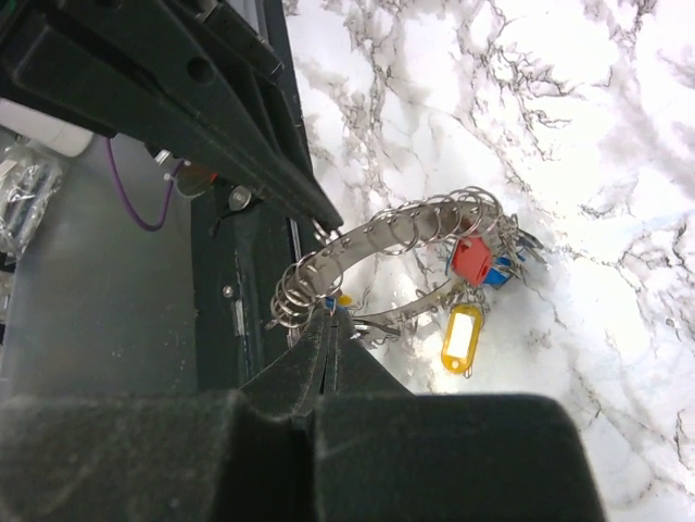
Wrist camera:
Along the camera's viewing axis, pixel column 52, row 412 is 3.3 centimeters out.
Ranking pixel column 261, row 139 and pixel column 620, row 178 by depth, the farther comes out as pixel column 620, row 178.
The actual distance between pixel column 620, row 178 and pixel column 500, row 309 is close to 11.9 centimeters.
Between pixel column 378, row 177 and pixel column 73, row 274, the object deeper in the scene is pixel column 73, row 274.
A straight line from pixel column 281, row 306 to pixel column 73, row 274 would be 50.6 centimeters long.
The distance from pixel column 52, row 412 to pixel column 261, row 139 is 14.2 centimeters.
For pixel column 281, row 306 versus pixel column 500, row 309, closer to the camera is pixel column 281, row 306.
